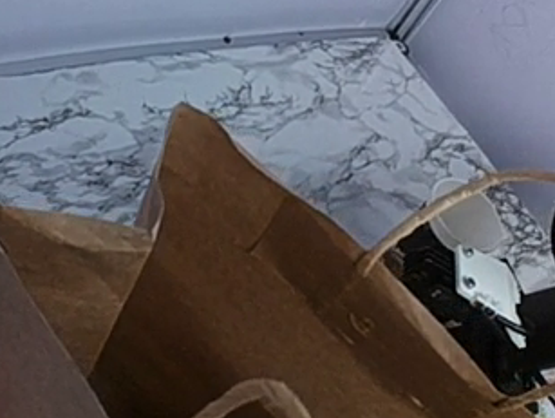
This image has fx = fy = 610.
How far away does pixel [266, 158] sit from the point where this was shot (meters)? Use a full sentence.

From the lens, pixel [266, 158] is about 0.673m away.

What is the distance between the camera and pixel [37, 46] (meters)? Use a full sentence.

Measured from the camera, pixel [37, 46] is 0.628m away.

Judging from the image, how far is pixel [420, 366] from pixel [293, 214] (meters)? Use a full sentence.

Pixel [420, 366] and pixel [293, 214] sit about 0.073m from each other.

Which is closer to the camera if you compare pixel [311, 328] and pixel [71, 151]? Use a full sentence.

Depth-wise, of pixel [311, 328] and pixel [71, 151], the nearer is pixel [311, 328].

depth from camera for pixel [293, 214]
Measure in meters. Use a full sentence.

From the viewpoint of this photo, pixel [293, 214] is 0.221m away.

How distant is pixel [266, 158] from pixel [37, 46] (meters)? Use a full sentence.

As the crow flies, pixel [37, 46] to pixel [266, 158] is 0.288m.

